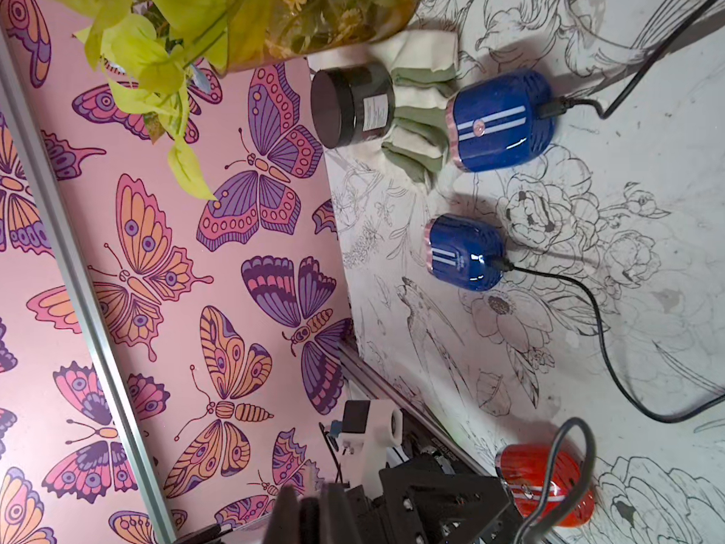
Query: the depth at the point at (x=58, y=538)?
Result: 62.4 cm
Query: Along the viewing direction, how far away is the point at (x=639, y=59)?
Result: 22.6 cm
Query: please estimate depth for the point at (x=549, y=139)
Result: 27.3 cm
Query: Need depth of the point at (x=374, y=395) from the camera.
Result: 68.8 cm
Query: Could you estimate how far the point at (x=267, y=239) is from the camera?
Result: 68.4 cm
